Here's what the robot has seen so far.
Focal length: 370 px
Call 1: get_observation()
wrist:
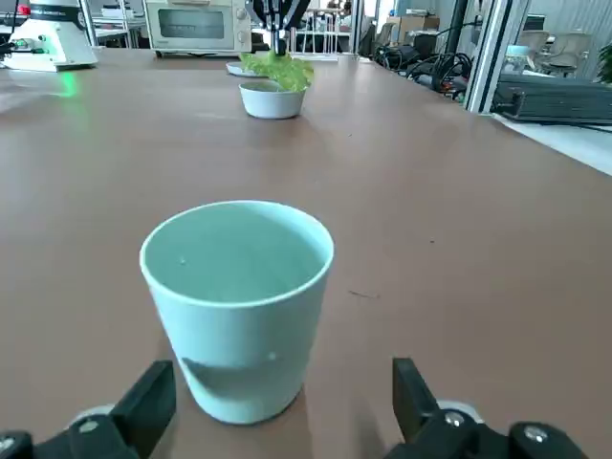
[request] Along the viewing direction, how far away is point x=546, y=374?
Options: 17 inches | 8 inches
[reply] 8 inches
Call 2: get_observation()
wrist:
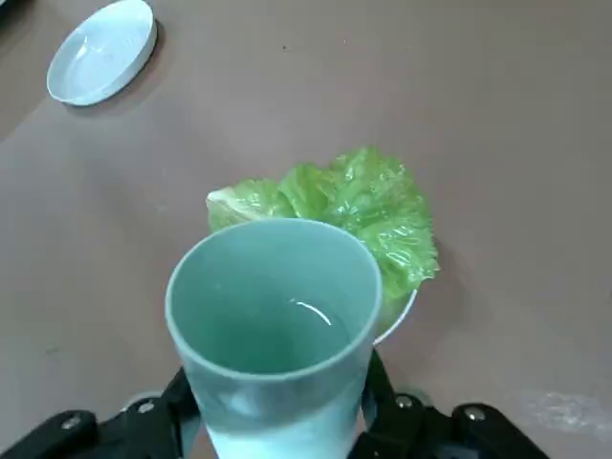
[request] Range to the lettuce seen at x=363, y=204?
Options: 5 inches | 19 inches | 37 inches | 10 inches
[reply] 10 inches
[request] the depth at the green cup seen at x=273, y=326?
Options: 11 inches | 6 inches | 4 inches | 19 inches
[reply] 6 inches
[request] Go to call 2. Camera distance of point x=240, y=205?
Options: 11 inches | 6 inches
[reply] 11 inches
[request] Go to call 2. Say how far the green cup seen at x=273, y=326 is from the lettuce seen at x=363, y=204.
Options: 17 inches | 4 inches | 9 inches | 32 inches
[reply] 4 inches
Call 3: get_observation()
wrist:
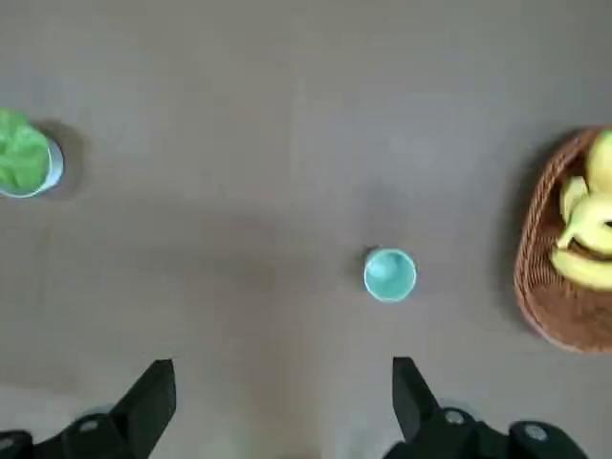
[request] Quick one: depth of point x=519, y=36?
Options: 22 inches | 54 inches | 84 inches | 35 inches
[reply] 22 inches
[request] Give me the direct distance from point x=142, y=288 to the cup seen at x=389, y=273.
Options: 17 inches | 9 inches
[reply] 17 inches
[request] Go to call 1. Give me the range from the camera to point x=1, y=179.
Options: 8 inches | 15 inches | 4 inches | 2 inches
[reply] 15 inches
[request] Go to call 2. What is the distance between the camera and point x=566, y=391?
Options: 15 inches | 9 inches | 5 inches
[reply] 9 inches
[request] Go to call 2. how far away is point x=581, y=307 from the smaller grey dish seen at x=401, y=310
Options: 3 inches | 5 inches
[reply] 5 inches
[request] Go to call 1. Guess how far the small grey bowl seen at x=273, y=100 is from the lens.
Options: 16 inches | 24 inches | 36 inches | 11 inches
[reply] 24 inches
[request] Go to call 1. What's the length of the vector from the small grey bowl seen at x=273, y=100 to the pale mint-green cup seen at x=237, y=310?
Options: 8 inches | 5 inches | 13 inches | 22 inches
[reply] 22 inches
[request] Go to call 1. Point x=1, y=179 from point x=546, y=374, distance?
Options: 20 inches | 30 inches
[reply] 20 inches
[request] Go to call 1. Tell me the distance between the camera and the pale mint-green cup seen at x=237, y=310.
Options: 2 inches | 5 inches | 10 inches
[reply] 5 inches
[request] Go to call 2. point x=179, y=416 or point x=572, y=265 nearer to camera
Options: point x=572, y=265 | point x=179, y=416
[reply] point x=179, y=416
